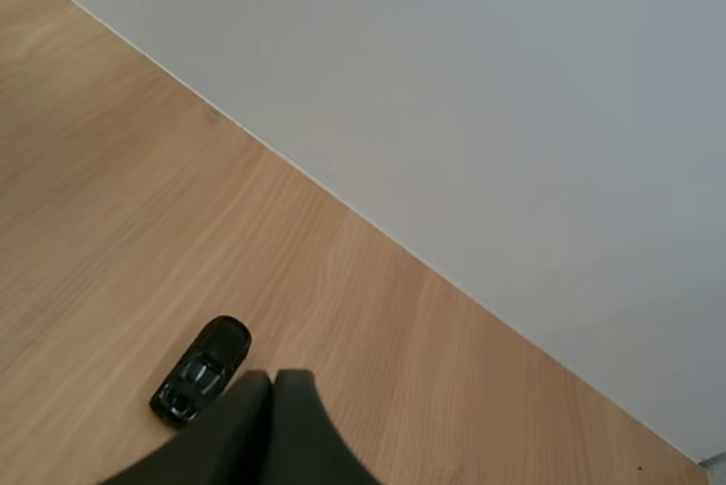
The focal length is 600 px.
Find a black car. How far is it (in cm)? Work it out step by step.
Location: (216, 354)
Endpoints: (166, 421), (240, 323)
Apparent size = √((240 − 166)² + (421 − 323)²) = 123 px
Physical size ≈ 6.4 cm
Depth = focal length × physical size / apparent size = 600 × 6.4 / 123 = 31.2 cm
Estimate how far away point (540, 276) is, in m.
0.470
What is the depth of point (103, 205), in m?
0.348
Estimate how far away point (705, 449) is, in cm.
52.8
